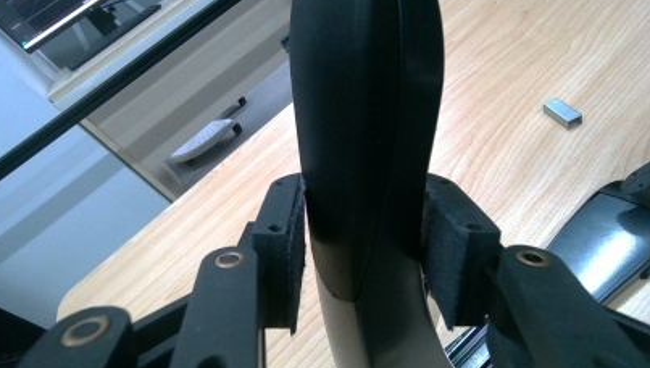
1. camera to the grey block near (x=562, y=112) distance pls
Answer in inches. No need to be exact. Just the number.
12
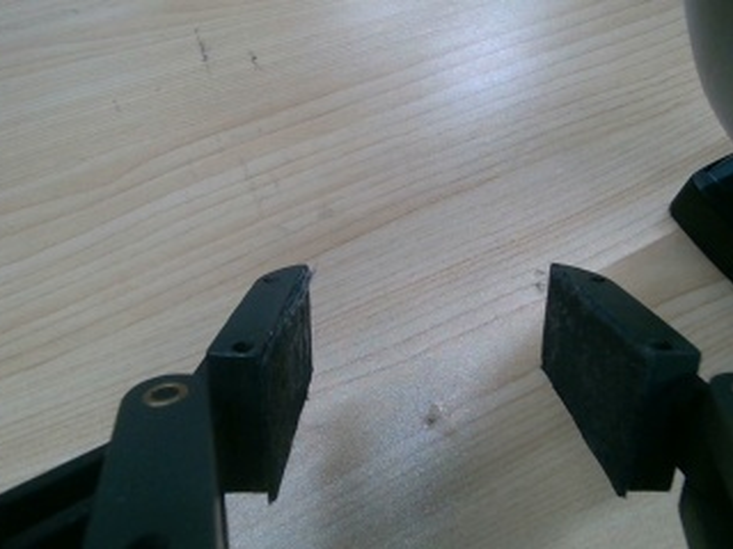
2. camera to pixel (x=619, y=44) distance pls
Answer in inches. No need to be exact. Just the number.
9
